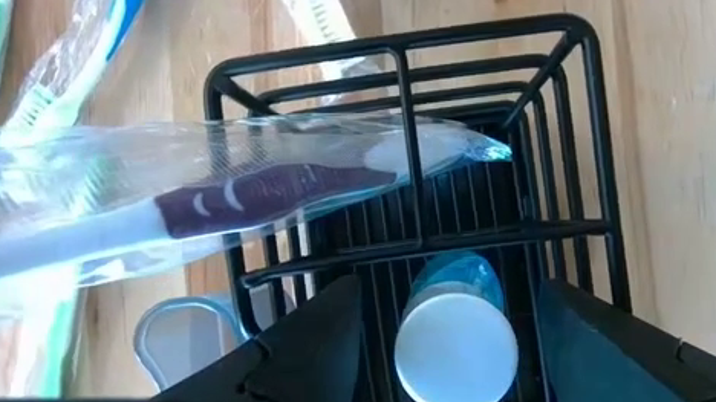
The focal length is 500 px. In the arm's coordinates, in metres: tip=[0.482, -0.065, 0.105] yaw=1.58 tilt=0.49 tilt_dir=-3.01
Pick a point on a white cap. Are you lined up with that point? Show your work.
White cap: at (458, 353)
Where the gripper would land: (451, 307)
Offset right in the picture ≈ 0.000 m
Offset up in the picture ≈ -0.006 m
Picture right, in the arm's axes = (cos(yaw), sin(yaw)) = (cos(1.58), sin(1.58)) = (-0.009, 1.000)
Picture up, in the arm's axes = (-sin(yaw), cos(yaw)) = (-1.000, -0.009)
Move = offset right × picture right + offset up × picture up = 0.000 × (-0.009, 1.000) + (-0.006) × (-1.000, -0.009) = (0.006, 0.000) m
Target = tip + move = (0.482, -0.065) + (0.006, 0.000) = (0.488, -0.065) m
Distance to move = √(0.006² + 0.000²) = 0.006 m
Lined up (within 0.02 m)? 0.006 < 0.02, so yes
